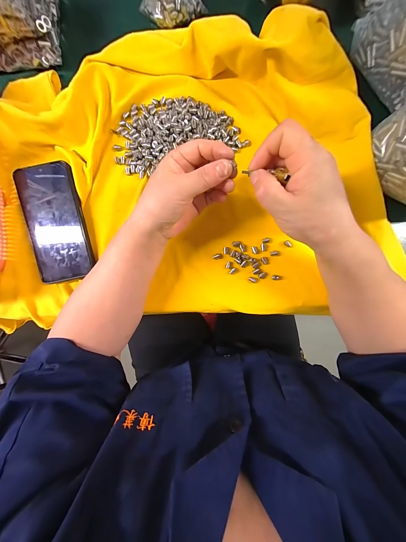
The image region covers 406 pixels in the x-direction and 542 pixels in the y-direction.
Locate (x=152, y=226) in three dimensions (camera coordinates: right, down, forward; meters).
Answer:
(-0.053, -0.046, 0.199)

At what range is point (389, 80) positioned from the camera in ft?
0.73

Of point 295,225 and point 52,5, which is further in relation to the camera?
point 52,5

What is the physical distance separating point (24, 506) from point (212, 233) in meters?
0.28

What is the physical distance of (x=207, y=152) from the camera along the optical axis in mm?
185

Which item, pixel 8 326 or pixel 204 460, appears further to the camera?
pixel 8 326

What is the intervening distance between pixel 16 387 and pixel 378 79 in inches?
20.34

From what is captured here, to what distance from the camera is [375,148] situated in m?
0.22

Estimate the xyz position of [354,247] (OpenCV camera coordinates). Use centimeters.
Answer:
(13.2, -2.1, 16.8)

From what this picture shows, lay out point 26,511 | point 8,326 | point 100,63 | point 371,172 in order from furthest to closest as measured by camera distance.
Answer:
point 8,326
point 100,63
point 371,172
point 26,511

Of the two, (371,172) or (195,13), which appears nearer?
(371,172)

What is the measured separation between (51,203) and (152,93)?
0.21 m

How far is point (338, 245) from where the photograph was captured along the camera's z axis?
0.17m

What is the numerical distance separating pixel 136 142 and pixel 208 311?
0.26 metres

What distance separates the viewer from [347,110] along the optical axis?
22.1 cm

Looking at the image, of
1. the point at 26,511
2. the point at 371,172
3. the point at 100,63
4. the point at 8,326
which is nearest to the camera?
the point at 26,511

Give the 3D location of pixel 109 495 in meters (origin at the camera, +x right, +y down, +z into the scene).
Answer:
(-0.063, 0.151, 0.130)

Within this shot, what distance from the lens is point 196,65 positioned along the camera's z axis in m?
0.26

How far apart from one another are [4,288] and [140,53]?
0.38m

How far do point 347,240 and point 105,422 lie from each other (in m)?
0.27

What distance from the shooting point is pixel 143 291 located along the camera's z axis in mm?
244

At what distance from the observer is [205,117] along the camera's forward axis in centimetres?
26.0

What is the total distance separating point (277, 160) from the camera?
171mm
